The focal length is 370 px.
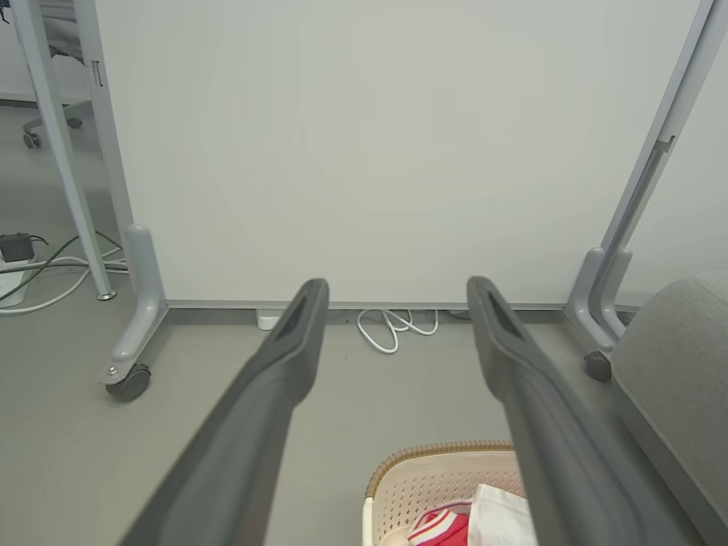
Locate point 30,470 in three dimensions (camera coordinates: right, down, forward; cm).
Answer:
(-48.0, 28.6, 57.0)

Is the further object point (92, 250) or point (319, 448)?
point (92, 250)

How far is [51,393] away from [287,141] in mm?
597

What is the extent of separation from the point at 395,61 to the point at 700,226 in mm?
804

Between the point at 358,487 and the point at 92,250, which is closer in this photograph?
the point at 358,487

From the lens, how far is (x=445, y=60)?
1.909ft

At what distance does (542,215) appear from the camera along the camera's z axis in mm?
740

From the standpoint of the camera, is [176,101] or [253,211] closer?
[176,101]

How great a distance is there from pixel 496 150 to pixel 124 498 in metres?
0.803

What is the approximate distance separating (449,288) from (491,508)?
47.1 centimetres

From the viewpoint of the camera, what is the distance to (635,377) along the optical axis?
568mm

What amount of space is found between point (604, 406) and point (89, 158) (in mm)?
2194

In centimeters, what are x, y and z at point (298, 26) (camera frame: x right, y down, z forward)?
(-9.9, -37.2, 55.5)

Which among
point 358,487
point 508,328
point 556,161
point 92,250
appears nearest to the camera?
point 508,328

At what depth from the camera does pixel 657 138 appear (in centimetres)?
66.5

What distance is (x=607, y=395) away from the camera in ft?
2.408

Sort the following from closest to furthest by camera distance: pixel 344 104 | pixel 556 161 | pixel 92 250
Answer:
1. pixel 344 104
2. pixel 556 161
3. pixel 92 250

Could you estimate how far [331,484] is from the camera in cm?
56.8

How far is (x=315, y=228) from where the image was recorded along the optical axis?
2.398ft

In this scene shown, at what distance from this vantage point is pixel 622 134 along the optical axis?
2.150ft

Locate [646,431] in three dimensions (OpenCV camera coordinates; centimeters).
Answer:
(45.9, 26.0, 54.8)

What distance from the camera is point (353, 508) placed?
0.538 m

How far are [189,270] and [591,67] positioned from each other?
842 mm
